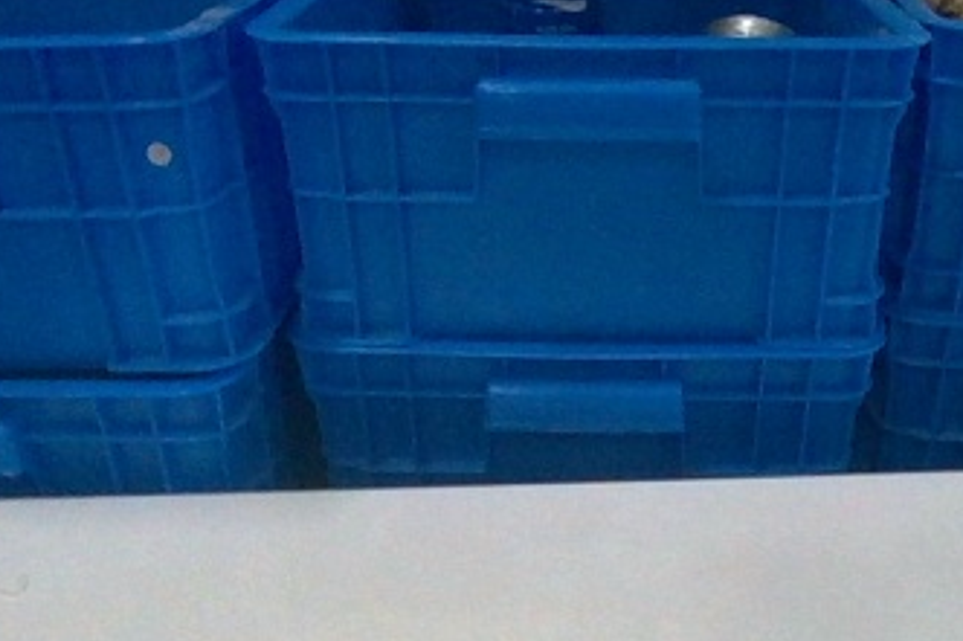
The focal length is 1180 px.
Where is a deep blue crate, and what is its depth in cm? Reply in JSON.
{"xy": [654, 181], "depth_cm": 56.4}
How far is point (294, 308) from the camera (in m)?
0.616
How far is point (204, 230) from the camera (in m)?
0.533
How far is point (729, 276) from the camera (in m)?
0.592
